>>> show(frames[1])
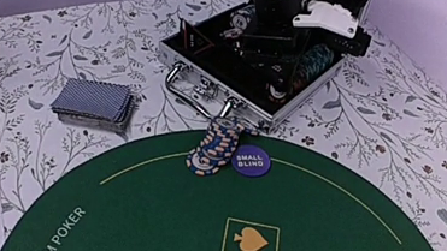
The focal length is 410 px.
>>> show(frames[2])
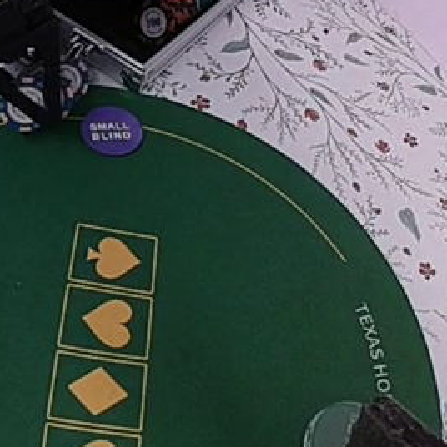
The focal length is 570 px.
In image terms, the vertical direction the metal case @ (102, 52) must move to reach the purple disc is down.
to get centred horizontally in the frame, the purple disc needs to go right.
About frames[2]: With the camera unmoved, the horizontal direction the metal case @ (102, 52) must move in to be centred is right.
